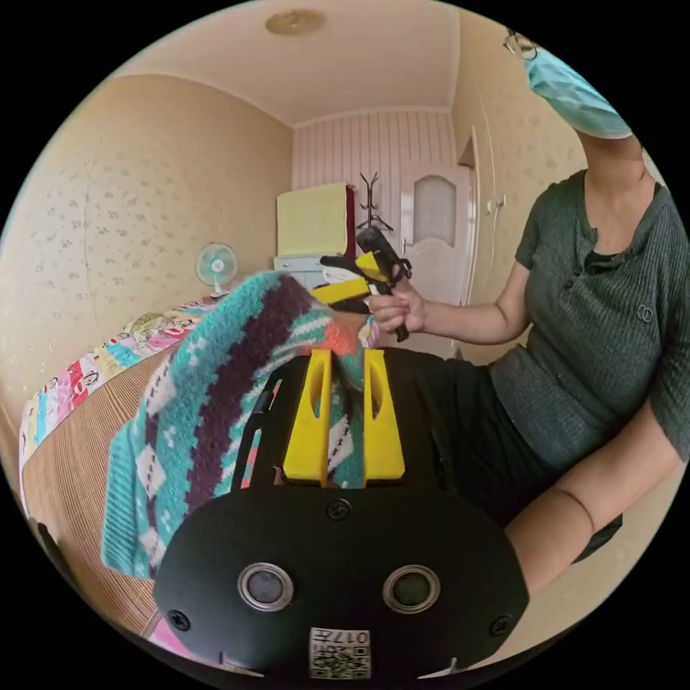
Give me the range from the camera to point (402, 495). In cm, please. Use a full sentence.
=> The camera is separated from point (402, 495) by 4.9 cm.
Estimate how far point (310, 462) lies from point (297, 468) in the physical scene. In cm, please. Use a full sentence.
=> The real-world distance between point (297, 468) and point (310, 462) is approximately 0.5 cm.
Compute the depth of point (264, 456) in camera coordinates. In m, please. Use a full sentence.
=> The camera is separated from point (264, 456) by 0.065 m.
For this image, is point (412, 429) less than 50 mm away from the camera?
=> no
